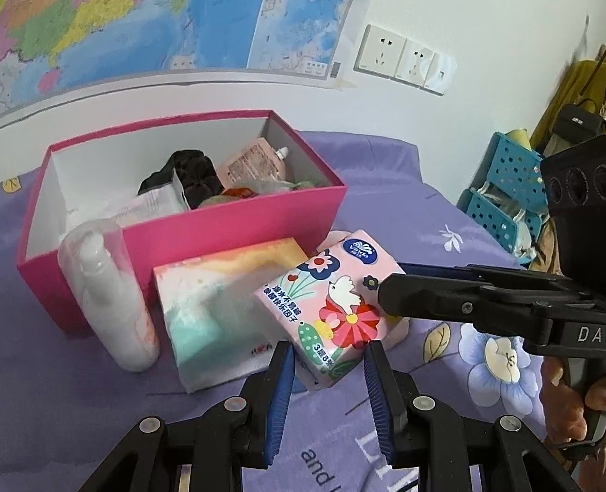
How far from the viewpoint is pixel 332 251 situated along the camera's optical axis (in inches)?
5.75

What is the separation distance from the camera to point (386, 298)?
0.123 m

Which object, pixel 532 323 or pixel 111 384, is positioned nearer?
pixel 532 323

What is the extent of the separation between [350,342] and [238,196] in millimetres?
181

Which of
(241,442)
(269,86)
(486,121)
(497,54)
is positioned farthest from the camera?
(486,121)

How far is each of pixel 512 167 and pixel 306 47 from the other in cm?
70.0

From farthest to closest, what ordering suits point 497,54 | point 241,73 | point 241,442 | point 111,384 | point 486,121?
point 486,121 > point 497,54 > point 241,73 > point 111,384 > point 241,442

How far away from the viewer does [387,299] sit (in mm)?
123

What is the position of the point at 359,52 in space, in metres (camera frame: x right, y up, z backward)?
(0.081, 0.317, -0.389)

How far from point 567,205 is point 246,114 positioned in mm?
343

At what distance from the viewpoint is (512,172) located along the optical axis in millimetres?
690

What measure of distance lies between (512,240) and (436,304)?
83.6 centimetres

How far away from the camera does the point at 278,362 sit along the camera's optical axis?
0.102 m

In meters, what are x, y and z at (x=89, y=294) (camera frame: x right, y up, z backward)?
(-0.123, -0.023, -0.131)

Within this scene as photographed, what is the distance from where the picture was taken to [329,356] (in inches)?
4.55

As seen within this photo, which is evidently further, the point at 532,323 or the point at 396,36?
the point at 396,36

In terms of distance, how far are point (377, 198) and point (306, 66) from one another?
24.0 centimetres

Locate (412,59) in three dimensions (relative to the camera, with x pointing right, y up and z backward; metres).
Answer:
(0.189, 0.352, -0.428)

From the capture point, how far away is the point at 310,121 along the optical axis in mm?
455

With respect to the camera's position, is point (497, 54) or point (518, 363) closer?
point (518, 363)

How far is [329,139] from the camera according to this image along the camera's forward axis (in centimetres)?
47.1

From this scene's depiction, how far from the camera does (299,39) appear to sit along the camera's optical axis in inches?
13.47

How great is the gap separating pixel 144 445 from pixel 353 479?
0.172 metres
